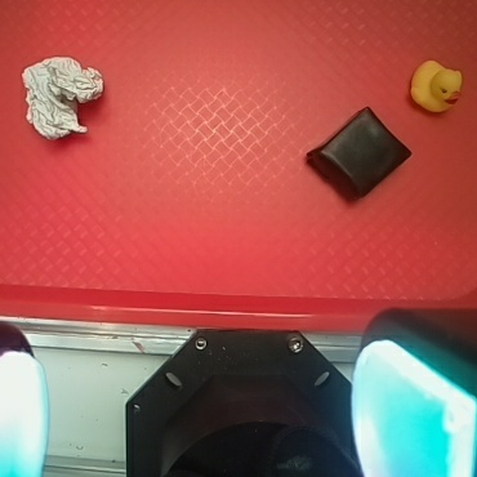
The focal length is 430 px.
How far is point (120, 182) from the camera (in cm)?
29.1
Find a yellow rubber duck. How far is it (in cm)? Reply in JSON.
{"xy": [437, 85], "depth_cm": 27.6}
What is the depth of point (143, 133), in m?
0.294
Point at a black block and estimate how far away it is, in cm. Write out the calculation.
Position in the image: (357, 152)
Edges: (327, 182), (388, 129)
Span in pixels = √((388 − 327)² + (182 − 129)²) = 81 px
True span ≈ 5.1 cm
Depth = focal length × true span ÷ span in pixels = 430 × 5.1 ÷ 81 = 27.1 cm
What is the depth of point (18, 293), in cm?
28.3
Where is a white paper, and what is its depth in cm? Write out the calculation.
Position in the image: (62, 97)
Edges: (60, 57), (68, 134)
Span in pixels = √((68 − 60)² + (134 − 57)²) = 77 px
True span ≈ 5.1 cm
Depth = focal length × true span ÷ span in pixels = 430 × 5.1 ÷ 77 = 28.5 cm
